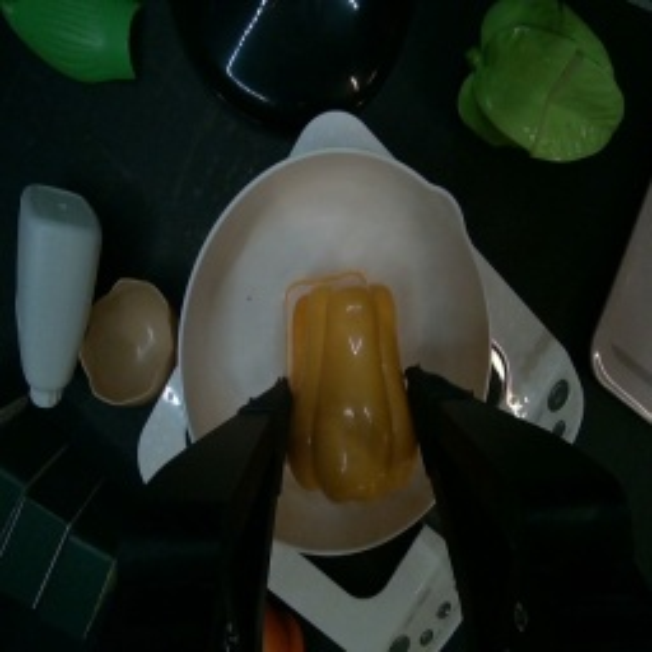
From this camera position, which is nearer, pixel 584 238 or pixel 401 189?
pixel 401 189

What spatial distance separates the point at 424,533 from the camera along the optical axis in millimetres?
201

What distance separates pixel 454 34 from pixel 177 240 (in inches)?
6.19

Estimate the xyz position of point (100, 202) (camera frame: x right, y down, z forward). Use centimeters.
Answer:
(-11.1, -4.6, 19.3)

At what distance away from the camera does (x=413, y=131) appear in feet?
0.659

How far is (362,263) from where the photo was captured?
0.570 feet

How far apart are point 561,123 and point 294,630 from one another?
235 mm

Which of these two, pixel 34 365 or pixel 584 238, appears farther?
pixel 584 238

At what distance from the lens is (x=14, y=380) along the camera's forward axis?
0.199 m

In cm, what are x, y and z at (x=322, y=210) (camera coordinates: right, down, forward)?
(-0.2, -3.7, 16.4)

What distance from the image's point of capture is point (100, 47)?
0.571 ft

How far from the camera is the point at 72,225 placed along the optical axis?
15.7cm

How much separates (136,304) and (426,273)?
135mm

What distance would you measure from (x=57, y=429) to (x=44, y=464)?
0.023 meters

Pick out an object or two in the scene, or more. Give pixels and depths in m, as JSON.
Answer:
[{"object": "white bottle", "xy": [59, 255], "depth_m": 0.156}, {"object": "white bowl", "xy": [227, 281], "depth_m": 0.160}]

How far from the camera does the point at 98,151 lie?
0.189m

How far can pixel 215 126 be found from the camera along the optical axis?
192mm
